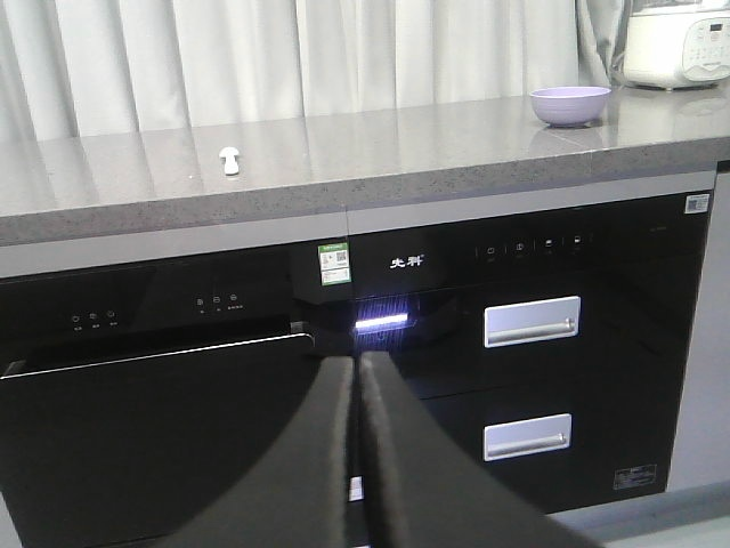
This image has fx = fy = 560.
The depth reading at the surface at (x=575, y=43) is 1.40 meters.
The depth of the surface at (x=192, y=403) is 0.89 meters.
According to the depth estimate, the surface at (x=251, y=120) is 1.37 meters from the camera.
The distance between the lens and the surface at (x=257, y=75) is 1.34 meters.
